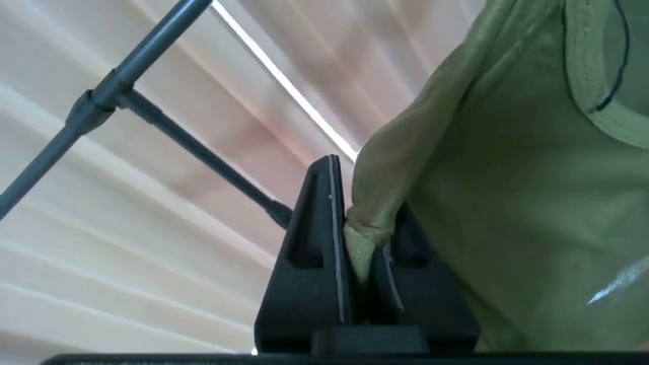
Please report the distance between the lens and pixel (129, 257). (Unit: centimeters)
84.0 cm.

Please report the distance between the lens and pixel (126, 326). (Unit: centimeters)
102.6 cm.

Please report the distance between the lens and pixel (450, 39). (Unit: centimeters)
66.5 cm.

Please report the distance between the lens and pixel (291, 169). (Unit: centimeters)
78.2 cm.

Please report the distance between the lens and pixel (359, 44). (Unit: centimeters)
63.2 cm.

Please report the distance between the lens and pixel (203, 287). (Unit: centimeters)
97.2 cm.

